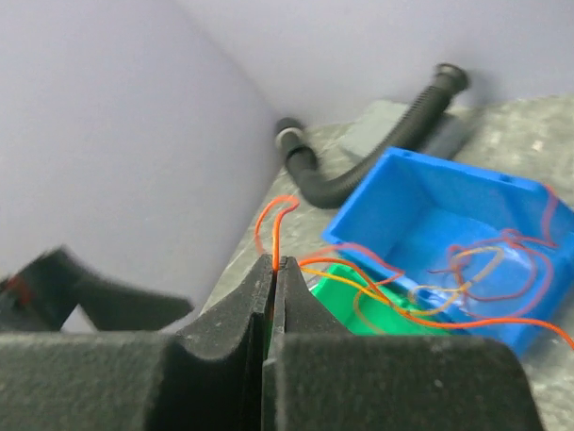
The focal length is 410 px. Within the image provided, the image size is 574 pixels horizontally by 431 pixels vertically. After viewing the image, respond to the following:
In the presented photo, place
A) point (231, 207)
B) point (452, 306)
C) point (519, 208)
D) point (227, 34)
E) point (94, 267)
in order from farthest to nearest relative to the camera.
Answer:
1. point (231, 207)
2. point (227, 34)
3. point (94, 267)
4. point (452, 306)
5. point (519, 208)

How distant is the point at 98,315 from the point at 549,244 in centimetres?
44.2

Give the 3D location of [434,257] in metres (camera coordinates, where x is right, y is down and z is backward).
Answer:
(0.191, 0.055, -0.528)

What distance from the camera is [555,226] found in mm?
391

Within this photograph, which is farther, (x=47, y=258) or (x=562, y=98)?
(x=562, y=98)

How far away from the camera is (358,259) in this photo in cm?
47.9

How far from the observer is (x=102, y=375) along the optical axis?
0.031 m

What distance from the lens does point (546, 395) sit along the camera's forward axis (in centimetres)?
37.5

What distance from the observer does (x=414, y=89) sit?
2.223 feet

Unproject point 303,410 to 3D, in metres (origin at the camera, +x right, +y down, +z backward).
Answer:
(0.001, 0.014, -0.030)

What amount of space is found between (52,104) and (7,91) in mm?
60

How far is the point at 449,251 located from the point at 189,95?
1.833 feet

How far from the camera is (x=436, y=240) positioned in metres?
0.541

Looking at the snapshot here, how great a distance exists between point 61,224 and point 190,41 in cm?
41.7

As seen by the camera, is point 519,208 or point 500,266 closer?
point 519,208

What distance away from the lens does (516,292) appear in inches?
17.27

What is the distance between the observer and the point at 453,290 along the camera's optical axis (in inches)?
18.59

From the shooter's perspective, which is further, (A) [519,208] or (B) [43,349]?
(A) [519,208]

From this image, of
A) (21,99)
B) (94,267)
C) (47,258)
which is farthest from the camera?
(94,267)

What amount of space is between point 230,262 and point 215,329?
760mm

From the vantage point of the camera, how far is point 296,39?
71.4 cm

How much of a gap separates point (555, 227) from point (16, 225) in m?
0.710

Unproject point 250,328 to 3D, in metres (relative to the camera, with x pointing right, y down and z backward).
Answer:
(-0.007, 0.022, -0.079)
